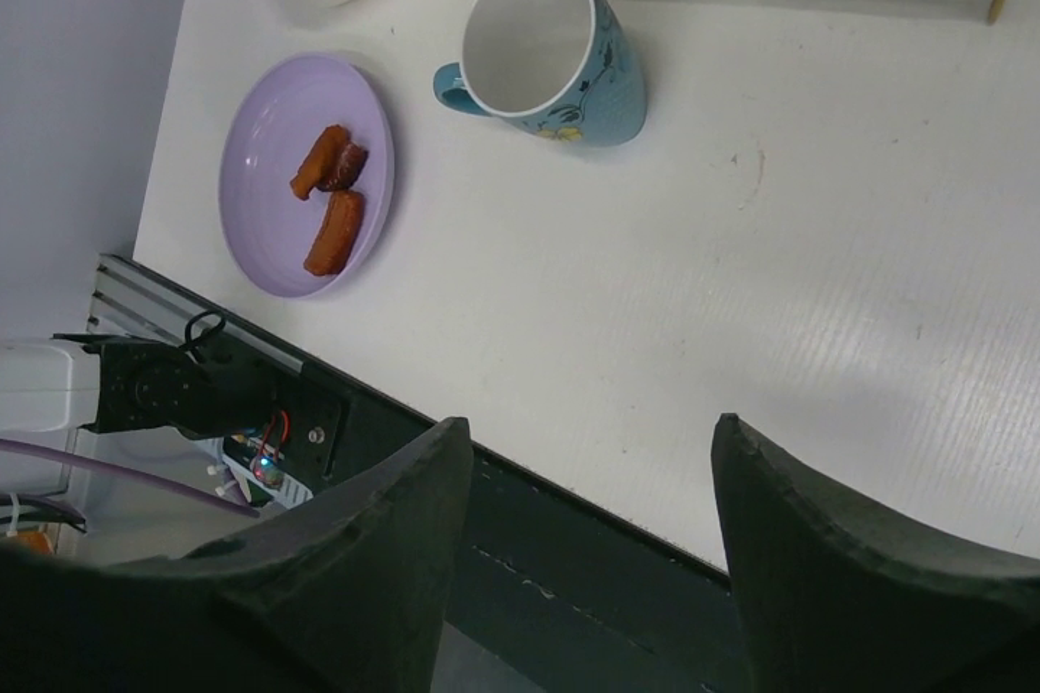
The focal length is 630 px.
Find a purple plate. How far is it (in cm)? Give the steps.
Pixel: (314, 93)
Opposite edges: (306, 55), (306, 295)
Apparent size = 295 - 55 = 240 px
True size ≈ 19.3 cm
Distance from the camera = focal length · true size / apparent size = 630 · 19.3 / 240 = 50.7 cm
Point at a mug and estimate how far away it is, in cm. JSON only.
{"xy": [548, 72], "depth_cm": 37.9}
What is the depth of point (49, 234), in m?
0.639
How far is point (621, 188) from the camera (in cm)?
40.1
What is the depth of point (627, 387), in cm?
40.0
